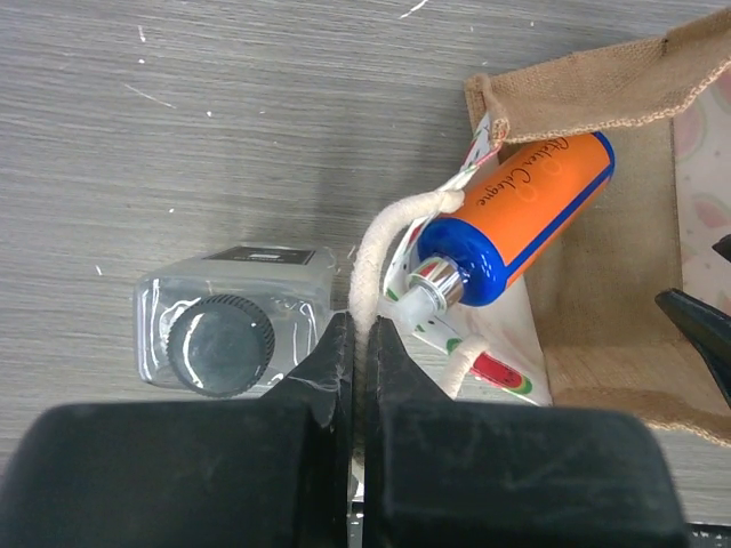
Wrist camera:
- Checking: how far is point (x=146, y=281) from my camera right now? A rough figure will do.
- 166 millimetres or so.
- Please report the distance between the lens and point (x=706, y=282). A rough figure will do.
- 286 millimetres or so.
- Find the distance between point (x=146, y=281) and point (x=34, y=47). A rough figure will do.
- Best guess: 247 millimetres.
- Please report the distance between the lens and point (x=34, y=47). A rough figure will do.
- Roughly 297 millimetres.
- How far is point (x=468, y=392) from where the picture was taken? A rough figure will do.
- Depth: 349 millimetres.
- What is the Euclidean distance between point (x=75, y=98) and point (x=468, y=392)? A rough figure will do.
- 353 millimetres or so.
